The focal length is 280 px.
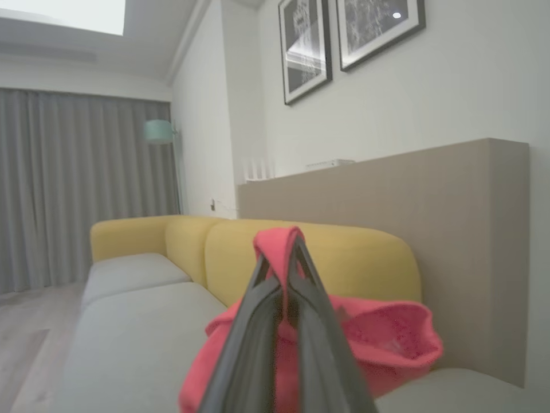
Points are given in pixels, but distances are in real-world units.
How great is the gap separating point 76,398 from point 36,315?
80.24 inches

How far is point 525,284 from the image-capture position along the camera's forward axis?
0.72 meters

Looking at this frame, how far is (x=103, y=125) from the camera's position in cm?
324.4

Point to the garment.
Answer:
[391,338]

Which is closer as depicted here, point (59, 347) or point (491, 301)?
point (491, 301)

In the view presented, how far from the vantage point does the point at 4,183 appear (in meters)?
2.76

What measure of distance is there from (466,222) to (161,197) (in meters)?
3.40

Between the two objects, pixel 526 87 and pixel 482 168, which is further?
pixel 526 87

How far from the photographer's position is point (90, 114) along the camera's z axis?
3185 millimetres

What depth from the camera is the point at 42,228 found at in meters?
2.90

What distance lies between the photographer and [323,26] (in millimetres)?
1406

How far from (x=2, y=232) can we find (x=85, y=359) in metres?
2.92

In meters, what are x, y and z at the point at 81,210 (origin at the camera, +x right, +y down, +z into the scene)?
(-2.122, 0.041, 3.087)

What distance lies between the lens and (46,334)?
1.74 metres

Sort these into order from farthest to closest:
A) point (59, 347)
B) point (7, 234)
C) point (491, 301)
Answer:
point (7, 234)
point (59, 347)
point (491, 301)

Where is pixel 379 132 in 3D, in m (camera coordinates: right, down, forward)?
(0.446, -0.316, 1.190)

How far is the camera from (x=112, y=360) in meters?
0.74

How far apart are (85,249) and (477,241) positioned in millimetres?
3574

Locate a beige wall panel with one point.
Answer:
(432, 195)
